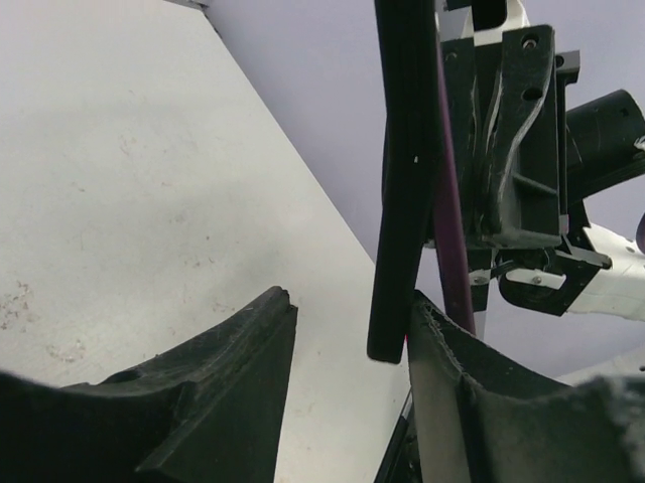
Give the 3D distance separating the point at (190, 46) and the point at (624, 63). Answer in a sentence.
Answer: The real-world distance between the point at (190, 46) and the point at (624, 63) is approximately 640 mm.
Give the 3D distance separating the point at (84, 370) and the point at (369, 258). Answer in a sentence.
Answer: The real-world distance between the point at (84, 370) and the point at (369, 258) is approximately 515 mm.
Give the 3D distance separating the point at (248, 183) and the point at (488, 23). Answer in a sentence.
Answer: The real-world distance between the point at (248, 183) and the point at (488, 23) is approximately 434 mm.
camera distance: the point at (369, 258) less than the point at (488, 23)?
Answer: No
